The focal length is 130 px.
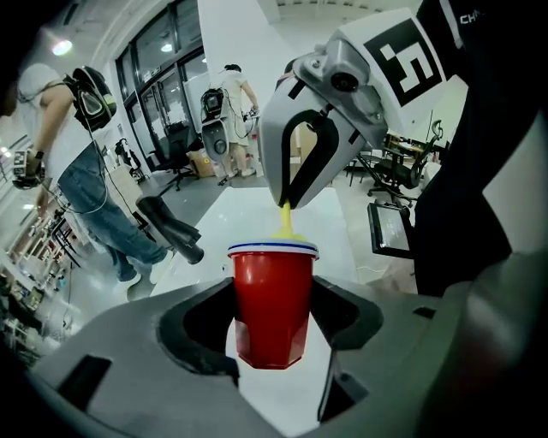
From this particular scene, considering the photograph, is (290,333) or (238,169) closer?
(290,333)

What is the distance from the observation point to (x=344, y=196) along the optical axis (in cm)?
163.7

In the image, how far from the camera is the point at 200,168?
1.945 meters

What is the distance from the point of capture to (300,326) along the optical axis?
70mm

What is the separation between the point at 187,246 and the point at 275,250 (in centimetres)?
26.0

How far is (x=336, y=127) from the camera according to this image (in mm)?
94

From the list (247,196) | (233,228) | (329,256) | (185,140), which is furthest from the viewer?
(185,140)

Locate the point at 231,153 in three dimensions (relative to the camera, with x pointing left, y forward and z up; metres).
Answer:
(0.564, 1.600, 0.853)

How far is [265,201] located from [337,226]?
240 millimetres

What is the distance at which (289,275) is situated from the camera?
72 mm

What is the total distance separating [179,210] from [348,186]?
2.364m

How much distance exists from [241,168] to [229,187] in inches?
55.27

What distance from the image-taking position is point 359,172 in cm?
208.3

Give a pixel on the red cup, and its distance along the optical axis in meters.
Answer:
[272,275], 0.071 meters

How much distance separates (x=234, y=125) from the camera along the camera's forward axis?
1330 mm

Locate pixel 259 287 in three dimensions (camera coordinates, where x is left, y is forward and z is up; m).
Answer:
(0.008, 0.069, -0.041)

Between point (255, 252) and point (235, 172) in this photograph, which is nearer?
point (255, 252)

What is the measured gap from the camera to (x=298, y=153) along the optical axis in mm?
2215
